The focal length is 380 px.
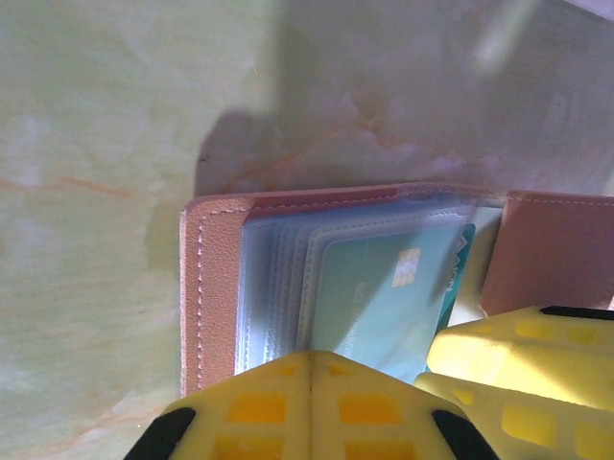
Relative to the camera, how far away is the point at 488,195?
134 millimetres

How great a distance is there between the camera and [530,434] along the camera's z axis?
76 mm

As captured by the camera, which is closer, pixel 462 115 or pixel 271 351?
pixel 271 351

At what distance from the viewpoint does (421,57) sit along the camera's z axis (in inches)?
3.85

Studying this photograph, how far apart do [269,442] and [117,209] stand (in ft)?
0.164

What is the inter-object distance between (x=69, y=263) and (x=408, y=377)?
3.94 inches

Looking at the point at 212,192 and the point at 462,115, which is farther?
the point at 462,115

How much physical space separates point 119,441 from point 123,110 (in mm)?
78

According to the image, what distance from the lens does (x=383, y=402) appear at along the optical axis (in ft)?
0.222

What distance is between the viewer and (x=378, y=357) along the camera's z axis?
0.353 ft

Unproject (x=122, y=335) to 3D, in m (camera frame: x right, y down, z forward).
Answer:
(-0.040, 0.023, 0.082)

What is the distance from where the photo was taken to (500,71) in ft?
0.380

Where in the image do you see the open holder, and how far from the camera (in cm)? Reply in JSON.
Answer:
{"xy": [216, 288], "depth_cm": 8.5}

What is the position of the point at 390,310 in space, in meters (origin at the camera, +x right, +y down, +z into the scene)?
(0.023, 0.022, 0.103)

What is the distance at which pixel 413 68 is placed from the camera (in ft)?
0.320

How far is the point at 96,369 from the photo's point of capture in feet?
0.266

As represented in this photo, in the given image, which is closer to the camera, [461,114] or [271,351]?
[271,351]
